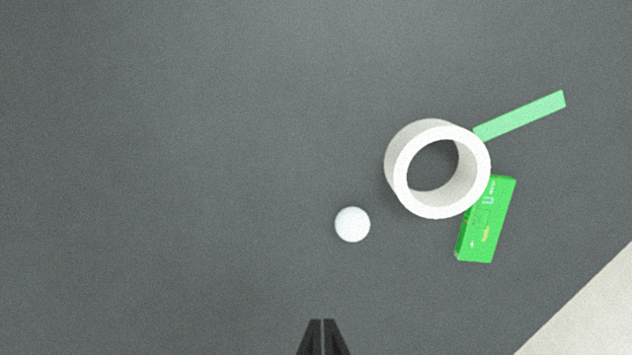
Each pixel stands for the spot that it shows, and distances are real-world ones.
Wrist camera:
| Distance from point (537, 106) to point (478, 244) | 172mm |
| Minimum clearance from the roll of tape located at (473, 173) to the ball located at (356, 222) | 42mm |
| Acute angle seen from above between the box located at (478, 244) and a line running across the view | 83 deg |
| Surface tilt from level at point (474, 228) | 0 deg |
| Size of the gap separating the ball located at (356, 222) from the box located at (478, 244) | 120mm |
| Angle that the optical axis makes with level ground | 71 deg |
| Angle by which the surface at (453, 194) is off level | 90 deg |
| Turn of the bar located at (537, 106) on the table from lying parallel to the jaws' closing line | 23 deg |
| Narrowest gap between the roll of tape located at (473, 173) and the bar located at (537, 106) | 9mm |
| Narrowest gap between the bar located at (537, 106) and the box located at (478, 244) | 36mm |
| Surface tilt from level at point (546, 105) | 0 deg |
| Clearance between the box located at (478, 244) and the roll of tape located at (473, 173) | 11mm |
